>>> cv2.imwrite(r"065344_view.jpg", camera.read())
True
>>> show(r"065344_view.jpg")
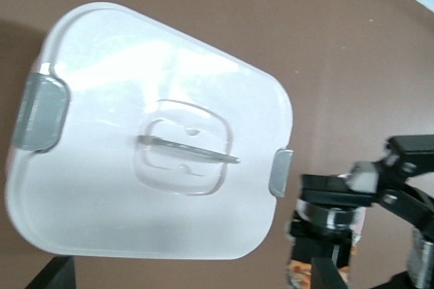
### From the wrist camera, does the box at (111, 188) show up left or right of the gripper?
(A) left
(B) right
A

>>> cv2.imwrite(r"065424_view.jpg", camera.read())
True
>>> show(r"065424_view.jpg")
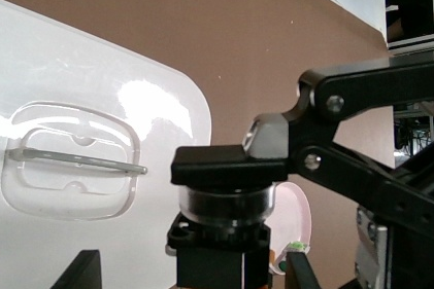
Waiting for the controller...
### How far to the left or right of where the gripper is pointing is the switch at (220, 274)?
right 1 cm

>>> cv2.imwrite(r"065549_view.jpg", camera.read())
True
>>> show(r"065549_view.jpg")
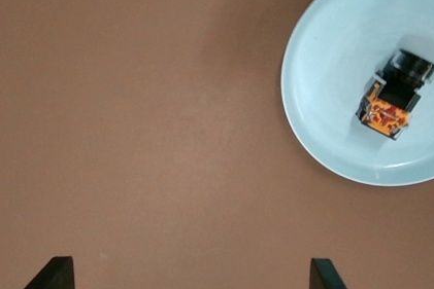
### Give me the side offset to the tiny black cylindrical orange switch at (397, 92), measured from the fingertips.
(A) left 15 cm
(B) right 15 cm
B

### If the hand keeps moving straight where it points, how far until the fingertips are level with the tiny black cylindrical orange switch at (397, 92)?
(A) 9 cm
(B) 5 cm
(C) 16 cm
C

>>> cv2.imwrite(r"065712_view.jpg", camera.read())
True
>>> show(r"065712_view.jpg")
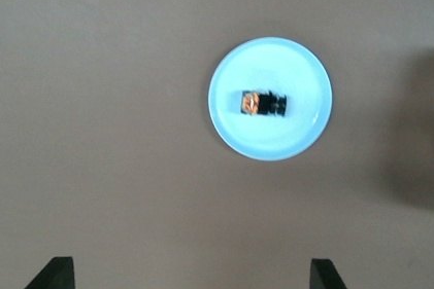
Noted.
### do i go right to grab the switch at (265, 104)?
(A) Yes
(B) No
A

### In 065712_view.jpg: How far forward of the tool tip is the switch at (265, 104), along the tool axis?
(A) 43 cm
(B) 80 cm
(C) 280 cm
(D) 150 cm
A

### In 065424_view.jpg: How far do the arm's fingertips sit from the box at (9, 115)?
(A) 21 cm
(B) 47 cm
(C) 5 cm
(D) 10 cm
A

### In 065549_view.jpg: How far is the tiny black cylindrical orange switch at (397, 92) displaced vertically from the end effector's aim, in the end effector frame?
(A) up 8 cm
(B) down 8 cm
A

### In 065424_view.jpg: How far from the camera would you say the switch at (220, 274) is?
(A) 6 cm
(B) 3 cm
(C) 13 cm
C

